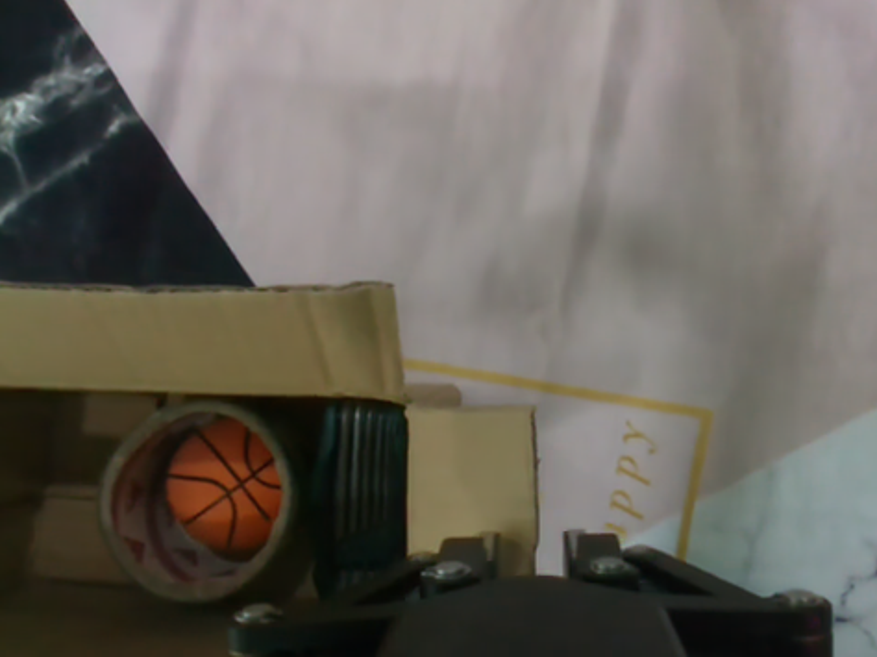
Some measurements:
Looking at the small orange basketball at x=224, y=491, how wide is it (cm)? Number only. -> 5.7
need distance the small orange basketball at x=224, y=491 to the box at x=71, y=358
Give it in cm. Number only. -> 11.5
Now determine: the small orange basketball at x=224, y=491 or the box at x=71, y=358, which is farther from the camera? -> small orange basketball
